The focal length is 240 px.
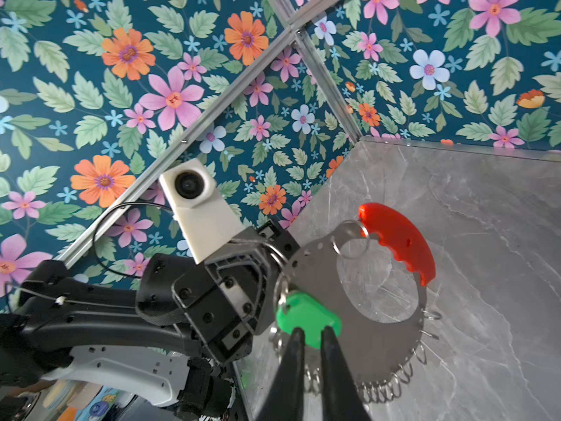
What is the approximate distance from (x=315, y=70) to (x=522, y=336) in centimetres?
77.1

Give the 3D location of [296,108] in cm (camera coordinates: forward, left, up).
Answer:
(77.1, -5.7, 31.7)

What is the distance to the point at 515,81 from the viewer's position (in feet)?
1.170

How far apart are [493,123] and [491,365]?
0.427 m

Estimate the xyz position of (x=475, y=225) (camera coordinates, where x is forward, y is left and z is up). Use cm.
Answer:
(39.4, -36.0, -2.6)

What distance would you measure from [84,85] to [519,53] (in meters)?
0.852

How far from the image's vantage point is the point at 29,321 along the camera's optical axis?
0.907ft

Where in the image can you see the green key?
[304, 315]

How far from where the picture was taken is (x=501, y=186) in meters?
0.398

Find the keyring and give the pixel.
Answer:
(322, 277)

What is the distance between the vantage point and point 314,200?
782mm

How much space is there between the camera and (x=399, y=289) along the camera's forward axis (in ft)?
1.402

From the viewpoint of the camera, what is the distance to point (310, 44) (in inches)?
27.33

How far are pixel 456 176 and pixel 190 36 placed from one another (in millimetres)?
714

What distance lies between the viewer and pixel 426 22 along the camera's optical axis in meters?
0.405

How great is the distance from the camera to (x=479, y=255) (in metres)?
0.365

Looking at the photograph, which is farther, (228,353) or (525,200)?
(525,200)

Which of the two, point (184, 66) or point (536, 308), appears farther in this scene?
point (184, 66)

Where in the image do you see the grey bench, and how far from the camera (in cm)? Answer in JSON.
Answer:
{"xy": [504, 255], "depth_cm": 34.0}

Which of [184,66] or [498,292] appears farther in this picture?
[184,66]
